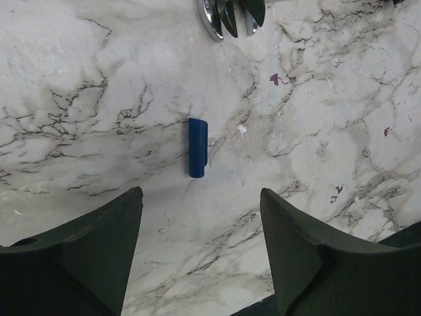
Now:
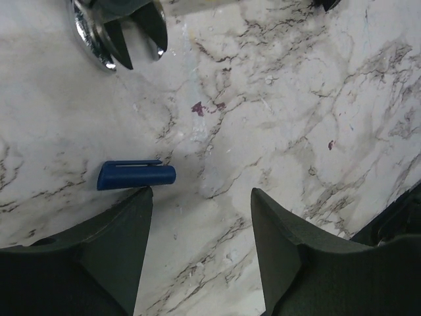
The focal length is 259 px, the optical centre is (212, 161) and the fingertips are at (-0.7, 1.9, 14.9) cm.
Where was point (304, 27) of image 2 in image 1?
[372, 19]
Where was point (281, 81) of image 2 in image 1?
[345, 65]
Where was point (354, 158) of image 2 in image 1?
[410, 149]
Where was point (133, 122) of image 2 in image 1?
[227, 81]
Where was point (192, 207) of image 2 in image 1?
[259, 161]
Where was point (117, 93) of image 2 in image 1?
[219, 57]
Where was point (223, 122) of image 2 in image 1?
[293, 93]
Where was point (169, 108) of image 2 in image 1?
[253, 75]
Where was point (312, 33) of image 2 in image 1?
[379, 25]
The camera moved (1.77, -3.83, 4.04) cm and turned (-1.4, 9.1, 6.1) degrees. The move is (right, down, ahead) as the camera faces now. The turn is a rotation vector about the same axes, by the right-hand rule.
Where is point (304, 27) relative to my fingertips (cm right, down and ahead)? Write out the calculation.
In image 1: (372, 19)
Lens distortion: small, but the parallax is too slight for a reliable depth
Estimated depth: about 19.2 cm
Right of the camera = (x - centre x) * depth / focal length = (304 - 212) * 19.2 / 259 = 6.8 cm
Down from the camera = (y - centre y) * depth / focal length = (27 - 161) * 19.2 / 259 = -9.9 cm
Offset = (right, down, depth) - fingertips = (6.8, -9.9, 19.2) - (-0.7, 1.9, 14.9) = (7.5, -11.8, 4.3) cm
Between the fingers? no
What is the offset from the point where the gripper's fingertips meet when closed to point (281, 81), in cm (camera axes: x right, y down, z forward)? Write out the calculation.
In image 1: (345, 65)
Lens distortion: small
With the camera's turn undone = (345, 65) rotated by (1.4, -9.1, -6.1) degrees = (287, 53)
Parallax in y = 53 - 81 = -28 px
Pixels from centre = 53 - 161 = -108 px
Depth = (focal length * move down - pixels from centre * move ahead) / parallax = (259 * (-3.83) - (-108) * 4.04) / (-28) = (-991.97 - (-436.32)) / (-28) = -555.65 / (-28) = 19.8 cm
Right of the camera = (x - centre x) * depth / focal length = (281 - 212) * 19.8 / 259 = 5.3 cm
Down from the camera = (y - centre y) * depth / focal length = (81 - 161) * 19.8 / 259 = -6.1 cm
Offset = (right, down, depth) - fingertips = (5.3, -6.1, 19.8) - (-0.7, 1.9, 14.9) = (6.0, -8.0, 4.9) cm
Between the fingers? no
